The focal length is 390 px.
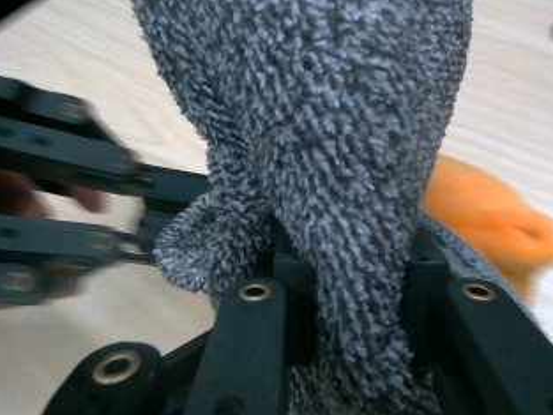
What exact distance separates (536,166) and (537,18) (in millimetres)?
174

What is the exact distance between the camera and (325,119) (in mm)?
68

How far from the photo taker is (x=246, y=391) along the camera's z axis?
4.9cm

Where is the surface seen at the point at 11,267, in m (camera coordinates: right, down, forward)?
(-0.082, 0.019, 0.127)

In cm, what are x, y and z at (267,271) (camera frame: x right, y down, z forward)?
(-0.2, 1.4, 8.8)

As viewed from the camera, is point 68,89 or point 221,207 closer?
point 221,207

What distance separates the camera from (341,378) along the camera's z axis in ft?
0.245

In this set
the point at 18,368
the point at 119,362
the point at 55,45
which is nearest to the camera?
the point at 119,362

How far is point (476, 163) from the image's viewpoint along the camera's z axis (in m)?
0.265

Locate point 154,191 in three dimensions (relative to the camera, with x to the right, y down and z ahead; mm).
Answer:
(-43, -6, 141)

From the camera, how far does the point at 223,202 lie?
0.300 ft

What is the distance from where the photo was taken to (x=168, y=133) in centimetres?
33.0

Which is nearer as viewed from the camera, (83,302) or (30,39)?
(83,302)

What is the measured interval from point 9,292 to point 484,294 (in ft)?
0.438

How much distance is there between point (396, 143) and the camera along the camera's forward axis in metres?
0.069

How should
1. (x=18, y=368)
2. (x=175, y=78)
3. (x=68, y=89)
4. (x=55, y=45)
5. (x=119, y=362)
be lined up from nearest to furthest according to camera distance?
(x=119, y=362)
(x=175, y=78)
(x=18, y=368)
(x=68, y=89)
(x=55, y=45)

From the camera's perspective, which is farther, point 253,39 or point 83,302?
point 83,302

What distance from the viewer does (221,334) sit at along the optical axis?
61 mm

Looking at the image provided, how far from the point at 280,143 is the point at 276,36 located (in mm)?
19

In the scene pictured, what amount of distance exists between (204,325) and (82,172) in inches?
5.30

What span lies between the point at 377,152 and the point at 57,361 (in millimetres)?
256

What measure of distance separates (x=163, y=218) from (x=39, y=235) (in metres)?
0.039

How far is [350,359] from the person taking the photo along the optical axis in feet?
0.239
